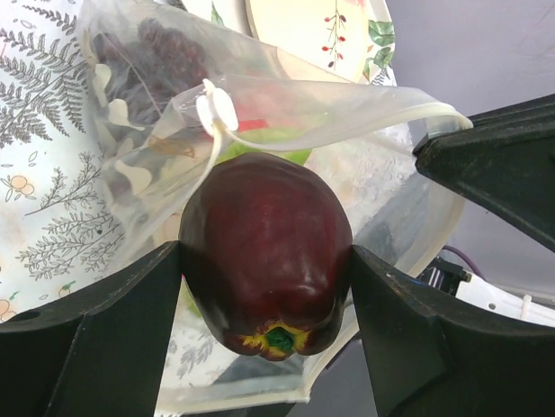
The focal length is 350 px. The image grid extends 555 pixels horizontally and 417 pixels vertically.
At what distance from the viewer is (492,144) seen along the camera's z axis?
10.5 centimetres

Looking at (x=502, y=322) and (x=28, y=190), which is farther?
(x=28, y=190)

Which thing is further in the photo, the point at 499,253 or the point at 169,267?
the point at 499,253

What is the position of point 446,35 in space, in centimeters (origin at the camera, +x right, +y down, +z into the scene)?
(25.2, -25.7, 52.7)

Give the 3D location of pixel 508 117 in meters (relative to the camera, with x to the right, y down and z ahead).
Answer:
(0.071, -0.028, 0.109)

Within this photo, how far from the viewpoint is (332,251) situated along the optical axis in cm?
12.8

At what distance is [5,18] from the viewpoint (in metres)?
0.25

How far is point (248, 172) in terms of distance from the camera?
0.14m

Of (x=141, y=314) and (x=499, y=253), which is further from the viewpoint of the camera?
(x=499, y=253)

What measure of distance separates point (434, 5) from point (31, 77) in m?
0.53

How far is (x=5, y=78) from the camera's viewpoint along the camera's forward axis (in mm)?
250

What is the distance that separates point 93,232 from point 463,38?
552 millimetres

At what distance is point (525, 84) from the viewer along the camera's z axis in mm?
499

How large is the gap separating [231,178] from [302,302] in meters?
0.05

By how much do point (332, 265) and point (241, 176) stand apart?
0.157 ft

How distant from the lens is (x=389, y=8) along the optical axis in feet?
1.80

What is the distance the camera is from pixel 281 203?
128 mm

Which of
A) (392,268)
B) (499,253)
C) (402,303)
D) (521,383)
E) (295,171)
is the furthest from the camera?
(499,253)

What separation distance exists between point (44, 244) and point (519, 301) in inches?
18.27

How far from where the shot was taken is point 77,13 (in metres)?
0.28

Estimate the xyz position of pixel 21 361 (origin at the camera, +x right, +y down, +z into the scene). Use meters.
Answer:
(-0.039, 0.023, 0.052)

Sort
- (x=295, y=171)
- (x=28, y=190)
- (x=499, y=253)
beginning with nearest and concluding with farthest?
(x=295, y=171)
(x=28, y=190)
(x=499, y=253)

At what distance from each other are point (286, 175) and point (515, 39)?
51.1cm
